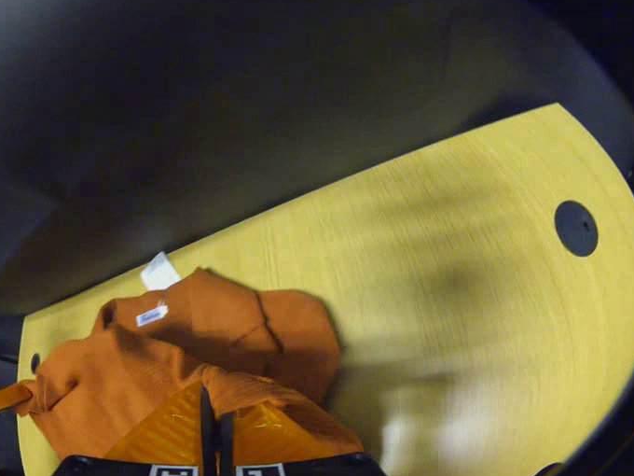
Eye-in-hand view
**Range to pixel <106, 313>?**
309 mm.

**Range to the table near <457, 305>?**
213 mm.

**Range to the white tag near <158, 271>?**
343 mm.

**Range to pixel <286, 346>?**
223 mm.

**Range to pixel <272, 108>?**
178 mm.

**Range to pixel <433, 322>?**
213 mm.

